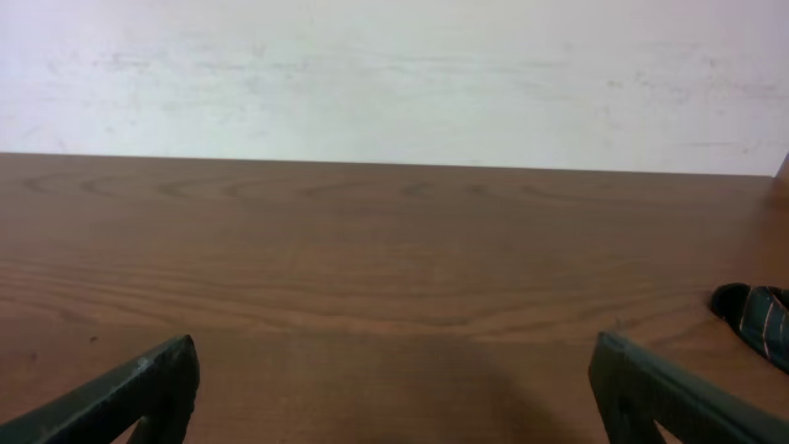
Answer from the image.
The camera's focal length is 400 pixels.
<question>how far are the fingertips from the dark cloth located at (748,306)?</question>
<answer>14.4in away.</answer>
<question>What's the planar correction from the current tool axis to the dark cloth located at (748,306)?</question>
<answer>Move the gripper 11.2in to the right and 4.9in down.</answer>
